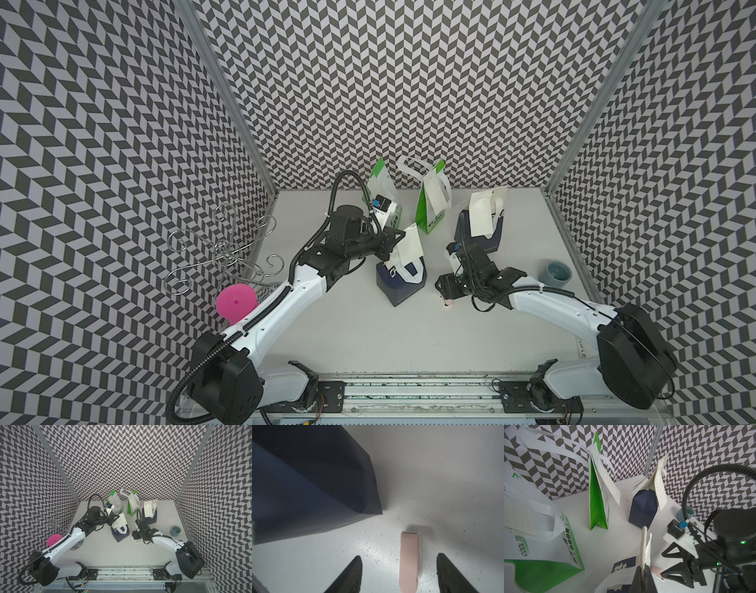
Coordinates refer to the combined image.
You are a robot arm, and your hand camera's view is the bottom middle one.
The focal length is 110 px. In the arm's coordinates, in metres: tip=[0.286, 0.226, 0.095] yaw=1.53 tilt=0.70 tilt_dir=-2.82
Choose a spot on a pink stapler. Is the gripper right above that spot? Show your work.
Pink stapler: at (408, 558)
Spot straight below the gripper: (405, 545)
Offset right in the image ≈ 0.004 m
Offset up in the image ≈ -0.014 m
Image right, in the arm's axes = (cos(yaw), sin(yaw)) = (cos(1.53), sin(1.53)) = (0.041, 0.999)
Image up, in the arm's axes = (-sin(yaw), cos(yaw)) = (-0.999, 0.041)
Move = offset right * image right + offset up * image up = 0.004 * (0.041, 0.999) + (-0.014) * (-0.999, 0.041) = (0.014, 0.003) m
Goal = tip + move = (0.286, 0.226) + (0.014, 0.003) = (0.300, 0.229) m
Length of the move = sqrt(0.014^2 + 0.003^2) = 0.014 m
Lined up (within 0.02 m)? 0.014 < 0.02, so yes
